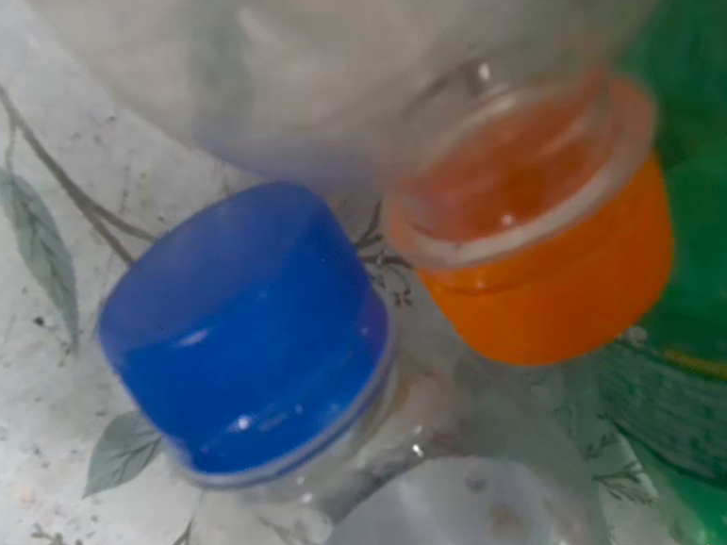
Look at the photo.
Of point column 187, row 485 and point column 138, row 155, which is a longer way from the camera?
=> point column 187, row 485
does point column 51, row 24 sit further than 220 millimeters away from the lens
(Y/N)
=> N
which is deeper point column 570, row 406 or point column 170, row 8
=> point column 570, row 406
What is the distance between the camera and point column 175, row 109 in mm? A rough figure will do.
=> 94
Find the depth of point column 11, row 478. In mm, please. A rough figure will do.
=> 116
